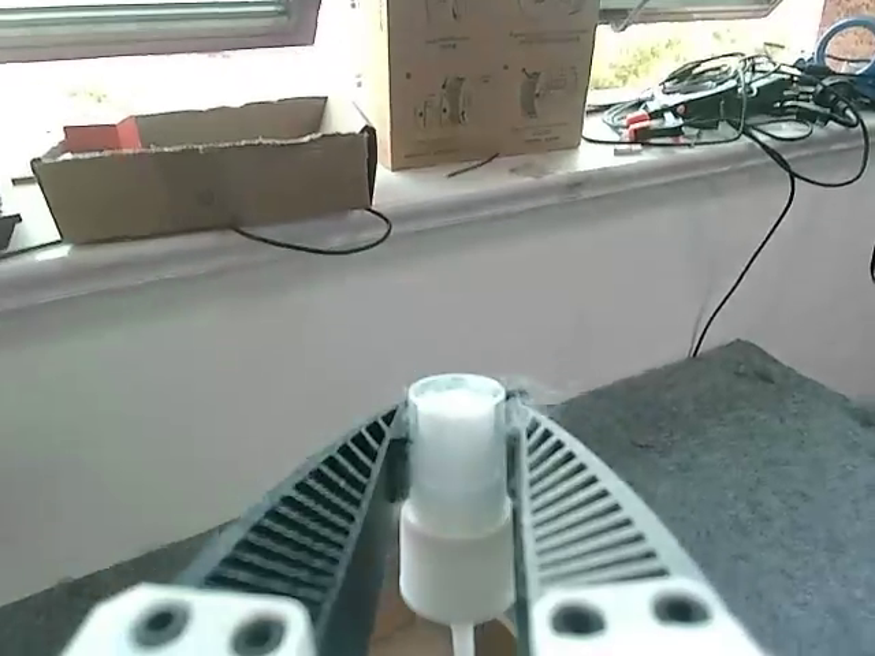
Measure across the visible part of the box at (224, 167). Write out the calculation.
True span ≈ 18.6 cm
Edges: (41, 188), (375, 150)
Apparent span = √((375 - 41)² + (188 - 150)²) = 336 px
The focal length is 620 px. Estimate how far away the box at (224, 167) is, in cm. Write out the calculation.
Distance = focal length · true span / apparent span = 620 · 18.6 / 336 = 34.3 cm
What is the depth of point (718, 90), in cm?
57.5
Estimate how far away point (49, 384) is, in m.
0.411
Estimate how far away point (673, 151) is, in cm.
53.7
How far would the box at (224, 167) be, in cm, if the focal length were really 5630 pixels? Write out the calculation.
Distance = focal length · true span / apparent span = 5630 · 18.6 / 336 = 311.7 cm
